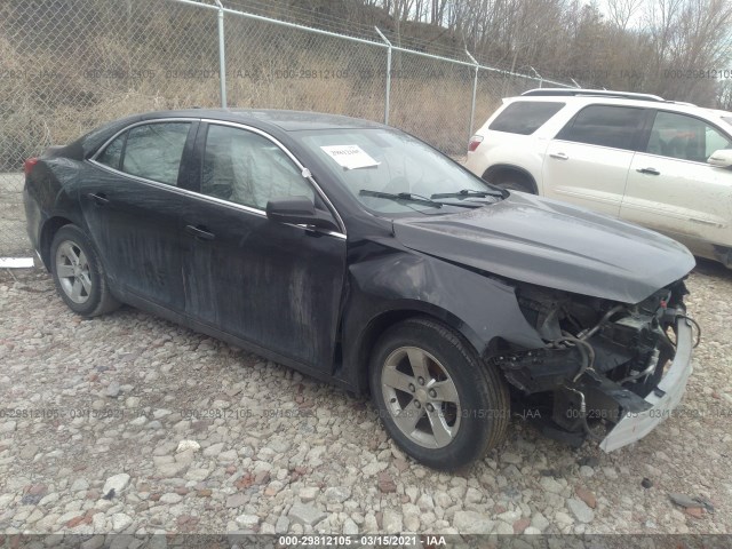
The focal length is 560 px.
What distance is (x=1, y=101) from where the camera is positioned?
7.49 meters

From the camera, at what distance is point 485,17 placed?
1892cm

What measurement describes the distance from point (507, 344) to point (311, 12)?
15.1 meters

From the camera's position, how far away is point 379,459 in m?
2.84

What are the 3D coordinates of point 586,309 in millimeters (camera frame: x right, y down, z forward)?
(1007, 160, 2541)

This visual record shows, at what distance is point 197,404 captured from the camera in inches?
129

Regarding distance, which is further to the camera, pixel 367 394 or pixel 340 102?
pixel 340 102

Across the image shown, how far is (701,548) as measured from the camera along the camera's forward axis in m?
2.37

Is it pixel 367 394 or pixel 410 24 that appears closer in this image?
pixel 367 394

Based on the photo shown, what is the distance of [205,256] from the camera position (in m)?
3.34

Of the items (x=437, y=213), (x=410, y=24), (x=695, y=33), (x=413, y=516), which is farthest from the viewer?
(x=695, y=33)

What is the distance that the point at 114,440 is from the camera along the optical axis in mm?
2945

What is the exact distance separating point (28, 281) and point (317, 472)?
368 centimetres

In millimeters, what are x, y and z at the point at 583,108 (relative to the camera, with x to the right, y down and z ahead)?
(2591, -1979, 6605)

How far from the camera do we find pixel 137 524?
2.39m

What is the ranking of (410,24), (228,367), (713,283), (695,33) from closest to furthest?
(228,367) < (713,283) < (410,24) < (695,33)

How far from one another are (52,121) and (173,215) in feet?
18.6

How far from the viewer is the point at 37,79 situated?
26.9 ft

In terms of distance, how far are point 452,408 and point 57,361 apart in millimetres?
2658

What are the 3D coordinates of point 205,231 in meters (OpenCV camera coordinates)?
(-0.96, -0.26, 3.31)

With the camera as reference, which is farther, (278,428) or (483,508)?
(278,428)

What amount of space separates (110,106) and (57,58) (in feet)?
3.87

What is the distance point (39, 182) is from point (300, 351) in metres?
2.77
